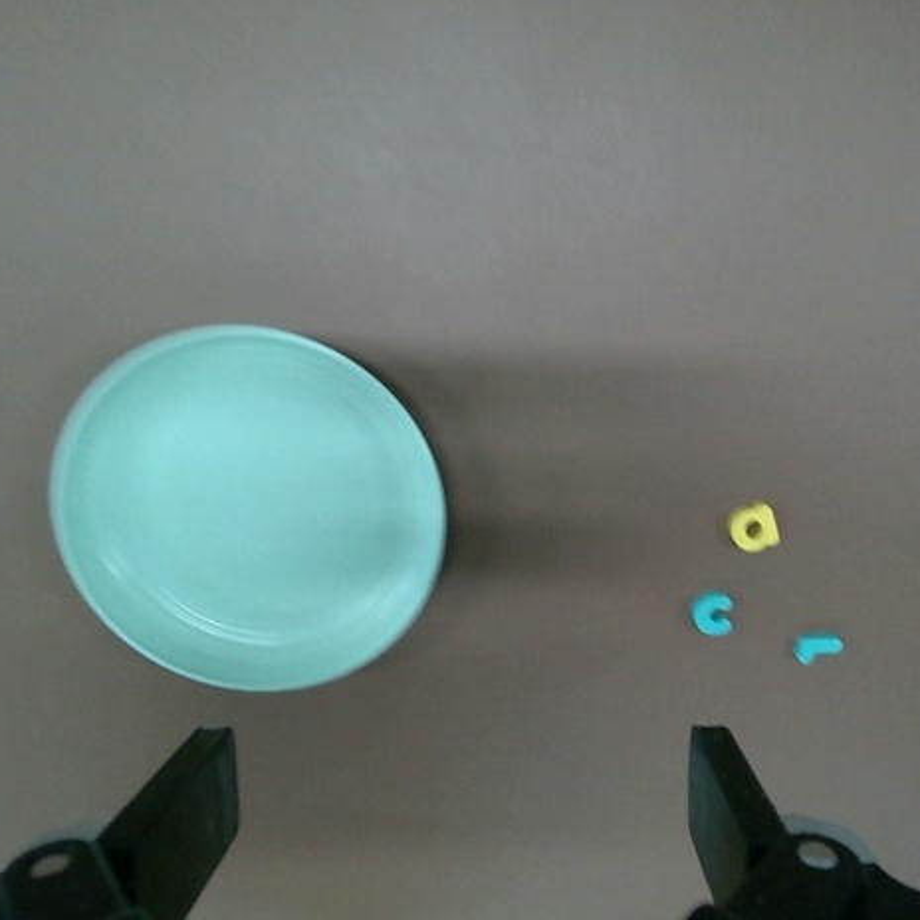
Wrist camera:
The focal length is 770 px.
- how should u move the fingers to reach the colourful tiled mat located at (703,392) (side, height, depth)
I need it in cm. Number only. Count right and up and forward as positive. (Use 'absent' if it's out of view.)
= absent
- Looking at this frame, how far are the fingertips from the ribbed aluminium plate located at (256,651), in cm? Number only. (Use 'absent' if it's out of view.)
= absent
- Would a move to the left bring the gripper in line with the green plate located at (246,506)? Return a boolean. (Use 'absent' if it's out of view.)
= True
